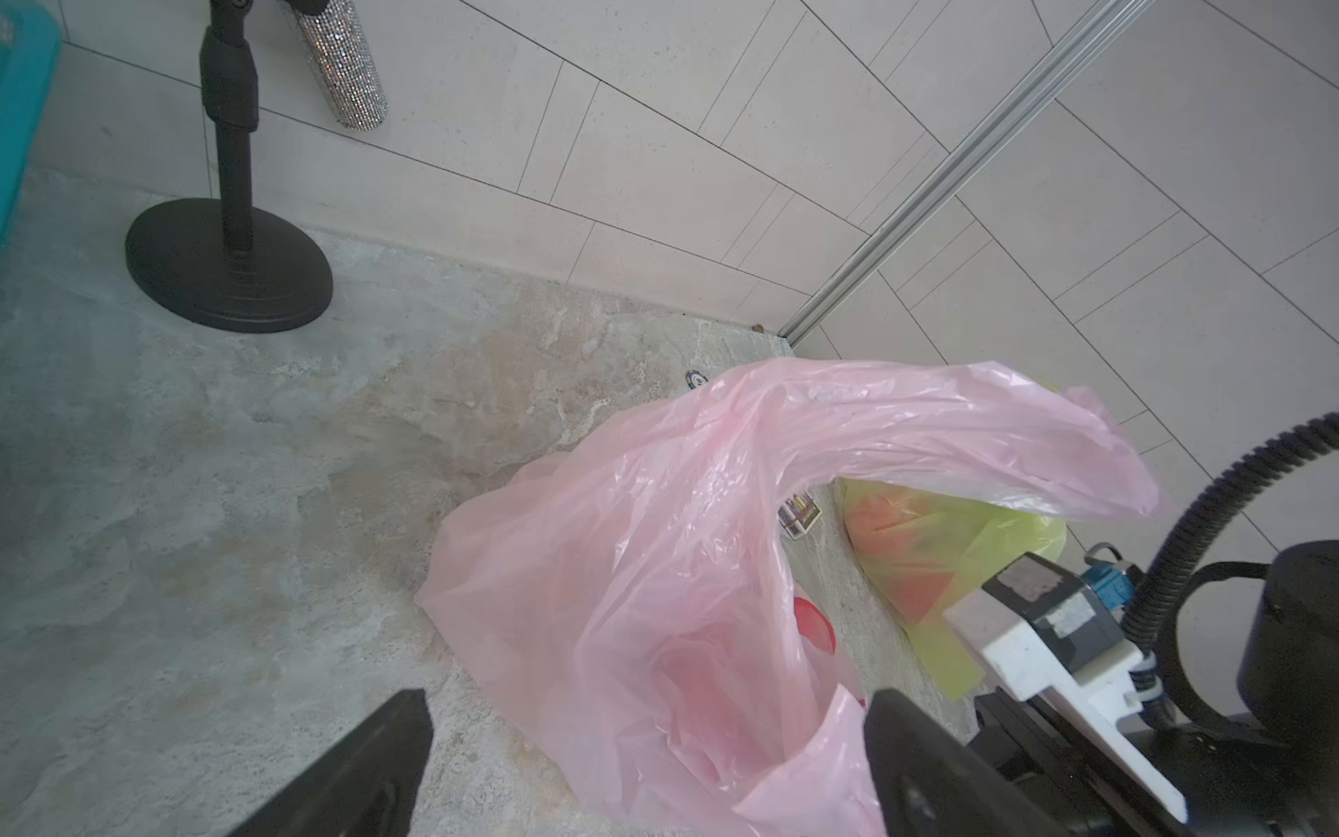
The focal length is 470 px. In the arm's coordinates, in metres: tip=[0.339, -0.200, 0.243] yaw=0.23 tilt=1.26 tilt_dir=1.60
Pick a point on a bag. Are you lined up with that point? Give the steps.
Bag: pixel (616, 538)
Spot straight below the gripper: (419, 814)
Gap right in the image ≈ 0.018 m
Gap up in the image ≈ 0.069 m
Image right, in the arm's axes = (cos(yaw), sin(yaw)) = (cos(0.23), sin(0.23)) = (0.974, 0.228)
Image up, in the arm's axes = (-sin(yaw), cos(yaw)) = (-0.228, 0.974)
Move = gap right · image right + gap up · image up = 0.018 · (0.974, 0.228) + 0.069 · (-0.228, 0.974) = (0.002, 0.071) m
Target = tip + move = (0.339, -0.200) + (0.002, 0.071) = (0.341, -0.129) m
Distance to move = √(0.002² + 0.071²) = 0.071 m
Lined up (within 0.02 m)? 0.071 ≥ 0.02, so no
